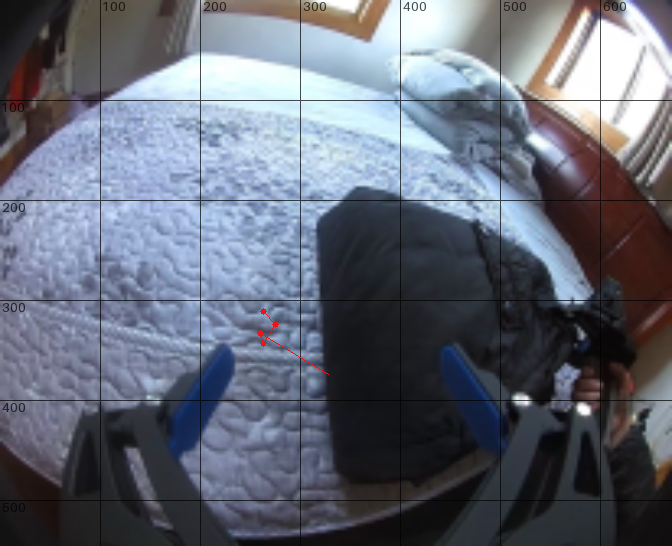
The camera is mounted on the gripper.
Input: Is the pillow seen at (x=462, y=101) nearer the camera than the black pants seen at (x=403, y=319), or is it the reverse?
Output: The black pants.
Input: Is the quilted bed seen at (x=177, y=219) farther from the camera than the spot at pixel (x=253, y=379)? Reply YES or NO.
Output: YES.
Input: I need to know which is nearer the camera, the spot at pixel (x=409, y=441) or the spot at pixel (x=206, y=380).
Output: The spot at pixel (x=206, y=380).
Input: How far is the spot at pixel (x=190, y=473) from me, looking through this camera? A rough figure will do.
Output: Approximately 12 centimeters.
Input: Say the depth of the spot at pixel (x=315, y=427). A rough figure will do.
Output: Approximately 18 centimeters.
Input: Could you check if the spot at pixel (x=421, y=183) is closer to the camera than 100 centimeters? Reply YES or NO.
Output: YES.
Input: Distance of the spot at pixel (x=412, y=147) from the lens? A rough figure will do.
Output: Approximately 72 centimeters.
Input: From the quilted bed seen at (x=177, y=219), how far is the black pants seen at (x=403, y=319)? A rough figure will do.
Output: Approximately 25 centimeters.
